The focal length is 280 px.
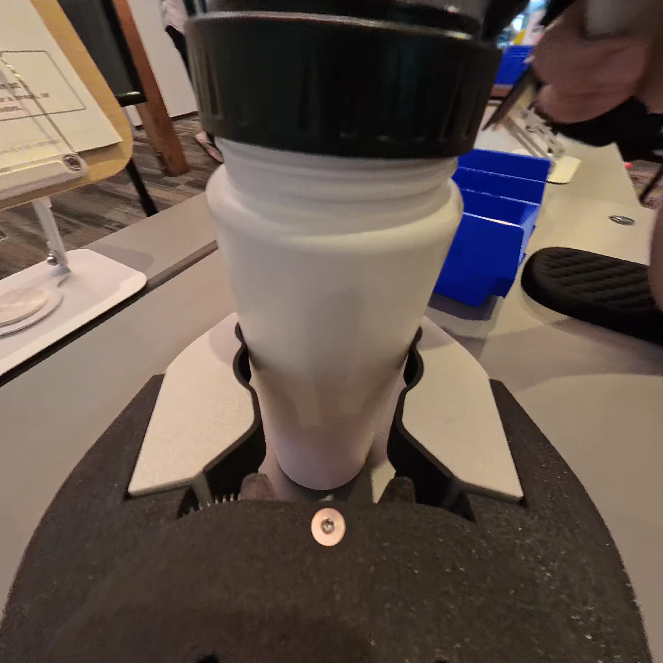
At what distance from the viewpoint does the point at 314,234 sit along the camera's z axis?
0.189 ft

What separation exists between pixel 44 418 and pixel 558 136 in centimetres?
139.5

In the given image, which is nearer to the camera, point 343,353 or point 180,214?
point 343,353

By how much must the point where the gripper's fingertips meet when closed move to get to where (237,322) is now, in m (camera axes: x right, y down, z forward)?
(-0.038, 0.004, -0.030)

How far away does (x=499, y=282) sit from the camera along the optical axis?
11.01 inches

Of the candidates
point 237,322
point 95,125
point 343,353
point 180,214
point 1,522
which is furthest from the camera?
point 180,214

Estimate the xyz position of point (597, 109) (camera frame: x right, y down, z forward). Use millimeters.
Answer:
(118, -98, 123)

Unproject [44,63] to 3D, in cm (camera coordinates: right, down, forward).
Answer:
(-23.3, -21.8, 22.6)

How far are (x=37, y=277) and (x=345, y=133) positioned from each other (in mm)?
472

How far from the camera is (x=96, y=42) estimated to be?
0.607 metres

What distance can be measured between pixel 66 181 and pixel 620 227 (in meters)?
0.714

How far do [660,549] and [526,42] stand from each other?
335.6cm

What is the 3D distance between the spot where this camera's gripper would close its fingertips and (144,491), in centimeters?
10.3

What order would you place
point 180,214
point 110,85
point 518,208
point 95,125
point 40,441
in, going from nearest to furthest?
1. point 40,441
2. point 95,125
3. point 518,208
4. point 180,214
5. point 110,85

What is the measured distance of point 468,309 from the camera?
31.5 centimetres

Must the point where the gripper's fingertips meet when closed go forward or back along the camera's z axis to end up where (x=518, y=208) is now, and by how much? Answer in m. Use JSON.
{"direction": "forward", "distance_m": 0.249}

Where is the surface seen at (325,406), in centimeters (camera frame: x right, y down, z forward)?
(-0.2, 2.8, 10.3)

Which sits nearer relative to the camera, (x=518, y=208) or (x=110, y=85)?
(x=518, y=208)

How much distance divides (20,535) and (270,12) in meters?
0.286

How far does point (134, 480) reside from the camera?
59mm

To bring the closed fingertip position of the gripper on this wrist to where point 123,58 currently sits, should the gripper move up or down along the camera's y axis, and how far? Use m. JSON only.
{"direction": "up", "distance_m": 0.643}

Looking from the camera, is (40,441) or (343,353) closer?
(343,353)

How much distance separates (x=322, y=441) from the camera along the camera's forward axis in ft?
0.400

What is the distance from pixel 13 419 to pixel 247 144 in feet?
1.039

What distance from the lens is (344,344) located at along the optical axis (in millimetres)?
79

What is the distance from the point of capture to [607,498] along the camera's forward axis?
0.187m

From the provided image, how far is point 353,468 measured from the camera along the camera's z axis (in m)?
0.158
